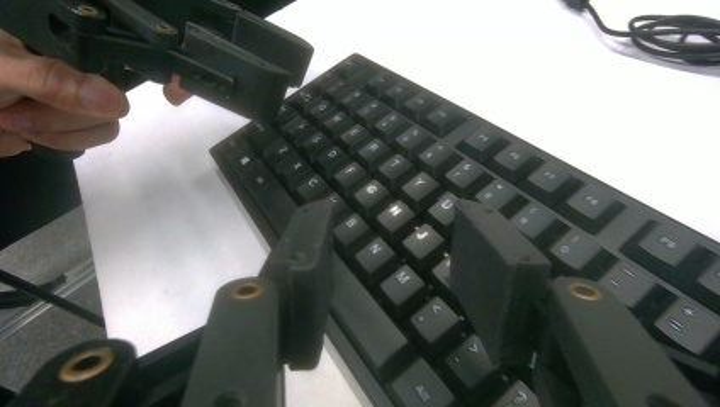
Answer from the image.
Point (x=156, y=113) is 0 cm above the tabletop.
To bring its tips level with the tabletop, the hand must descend 6 cm.
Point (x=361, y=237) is 2 cm above the tabletop.
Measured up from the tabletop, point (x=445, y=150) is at 2 cm.
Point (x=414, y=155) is 2 cm above the tabletop.
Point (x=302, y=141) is 2 cm above the tabletop.
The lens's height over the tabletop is 16 cm.
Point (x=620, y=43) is 0 cm above the tabletop.
